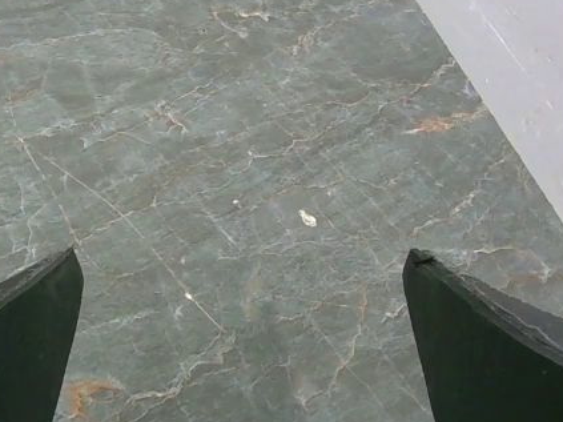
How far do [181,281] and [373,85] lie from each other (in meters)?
0.177

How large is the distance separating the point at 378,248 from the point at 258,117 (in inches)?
3.61

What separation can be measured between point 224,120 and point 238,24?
0.082 metres

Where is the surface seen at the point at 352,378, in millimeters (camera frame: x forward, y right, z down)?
(233, 28, 67)

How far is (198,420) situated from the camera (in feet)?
0.677

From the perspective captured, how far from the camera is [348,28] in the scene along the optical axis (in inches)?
14.56

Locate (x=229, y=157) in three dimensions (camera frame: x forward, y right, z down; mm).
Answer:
(280, -26, -26)

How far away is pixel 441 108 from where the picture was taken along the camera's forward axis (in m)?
0.349

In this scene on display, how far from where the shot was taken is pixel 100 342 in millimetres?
211

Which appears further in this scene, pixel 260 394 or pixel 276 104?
pixel 276 104

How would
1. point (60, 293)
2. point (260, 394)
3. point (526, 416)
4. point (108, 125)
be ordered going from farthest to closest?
point (108, 125) > point (260, 394) > point (60, 293) > point (526, 416)

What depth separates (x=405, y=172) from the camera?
1.013 ft

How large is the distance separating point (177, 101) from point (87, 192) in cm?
7.3

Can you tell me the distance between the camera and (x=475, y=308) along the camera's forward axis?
107 mm

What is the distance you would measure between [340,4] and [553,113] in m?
0.151

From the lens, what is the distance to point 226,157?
0.279 metres

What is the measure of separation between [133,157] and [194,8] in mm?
123

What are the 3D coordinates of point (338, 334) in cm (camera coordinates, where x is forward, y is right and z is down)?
(24.2, 2.3, 5.1)

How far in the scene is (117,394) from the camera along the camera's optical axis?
20.3 centimetres

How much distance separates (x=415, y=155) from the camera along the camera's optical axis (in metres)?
0.318

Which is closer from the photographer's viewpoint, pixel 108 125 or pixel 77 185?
pixel 77 185

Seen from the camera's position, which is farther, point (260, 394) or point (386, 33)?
point (386, 33)

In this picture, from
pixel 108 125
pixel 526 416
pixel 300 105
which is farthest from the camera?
pixel 300 105
